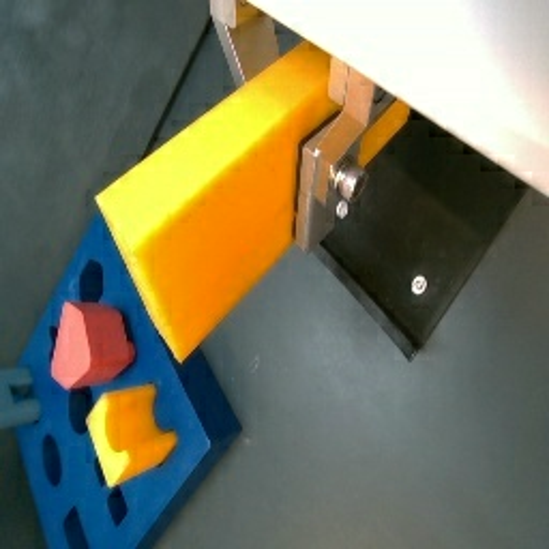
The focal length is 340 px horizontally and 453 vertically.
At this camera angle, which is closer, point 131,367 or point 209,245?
point 209,245

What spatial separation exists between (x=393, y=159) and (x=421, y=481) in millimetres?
185

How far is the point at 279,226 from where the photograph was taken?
0.134m

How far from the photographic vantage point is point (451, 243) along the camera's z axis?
9.60 inches

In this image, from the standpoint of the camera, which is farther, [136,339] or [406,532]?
[136,339]

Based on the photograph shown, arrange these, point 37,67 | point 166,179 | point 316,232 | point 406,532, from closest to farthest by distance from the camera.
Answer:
point 166,179, point 316,232, point 406,532, point 37,67

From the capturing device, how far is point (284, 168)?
120 mm

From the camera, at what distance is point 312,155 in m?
0.114

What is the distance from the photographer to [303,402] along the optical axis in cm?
29.2

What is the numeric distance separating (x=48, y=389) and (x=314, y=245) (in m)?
0.373

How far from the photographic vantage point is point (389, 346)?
26.4cm

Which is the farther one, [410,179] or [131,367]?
[131,367]

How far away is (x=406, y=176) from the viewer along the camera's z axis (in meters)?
0.261

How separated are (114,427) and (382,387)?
0.704 ft

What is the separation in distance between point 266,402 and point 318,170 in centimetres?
22.3

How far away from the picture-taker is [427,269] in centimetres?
24.9

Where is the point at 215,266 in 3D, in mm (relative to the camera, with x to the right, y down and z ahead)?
(-18, -3, 115)

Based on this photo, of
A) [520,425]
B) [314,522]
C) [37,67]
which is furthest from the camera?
[37,67]

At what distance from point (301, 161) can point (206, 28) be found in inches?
12.42

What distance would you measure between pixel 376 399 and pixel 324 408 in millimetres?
43

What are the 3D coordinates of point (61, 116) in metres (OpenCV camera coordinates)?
(-0.227, -0.132, 0.365)

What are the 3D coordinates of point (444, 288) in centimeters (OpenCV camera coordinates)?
(12.9, 0.6, 24.3)

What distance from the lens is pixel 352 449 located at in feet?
0.887
